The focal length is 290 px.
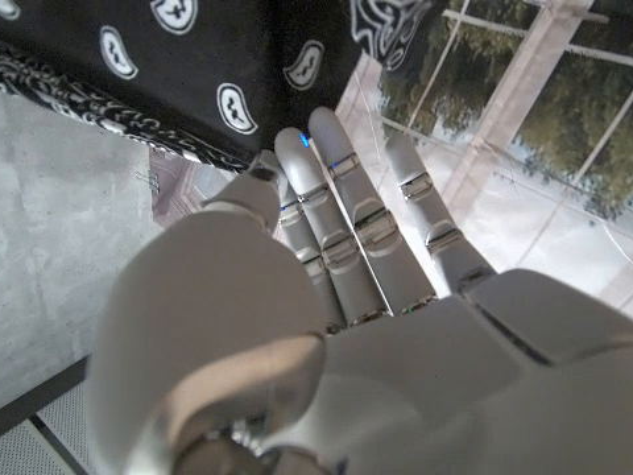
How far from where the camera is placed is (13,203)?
2.425 feet

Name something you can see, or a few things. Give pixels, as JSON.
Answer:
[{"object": "bandana", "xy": [144, 66]}]

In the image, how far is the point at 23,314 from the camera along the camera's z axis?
88.1cm

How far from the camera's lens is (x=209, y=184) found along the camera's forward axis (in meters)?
0.664

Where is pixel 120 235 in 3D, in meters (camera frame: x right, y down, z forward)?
(-0.651, -0.005, 1.023)

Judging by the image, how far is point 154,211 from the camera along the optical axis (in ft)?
2.872

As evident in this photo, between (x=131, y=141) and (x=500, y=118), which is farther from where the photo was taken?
(x=131, y=141)

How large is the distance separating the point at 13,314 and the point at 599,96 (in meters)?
1.297

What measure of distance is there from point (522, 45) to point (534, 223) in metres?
0.181

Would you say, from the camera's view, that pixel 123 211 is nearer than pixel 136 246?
Yes

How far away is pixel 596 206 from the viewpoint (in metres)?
0.288

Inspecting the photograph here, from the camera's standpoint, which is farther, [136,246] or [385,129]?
[136,246]

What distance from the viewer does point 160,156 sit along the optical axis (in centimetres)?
79.2

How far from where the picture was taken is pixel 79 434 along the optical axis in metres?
0.969

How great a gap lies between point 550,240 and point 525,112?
0.134 meters

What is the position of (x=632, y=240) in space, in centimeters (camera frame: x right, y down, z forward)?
(31.9, 0.3, 27.7)

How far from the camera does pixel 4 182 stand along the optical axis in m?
0.708

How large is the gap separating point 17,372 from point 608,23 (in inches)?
58.96
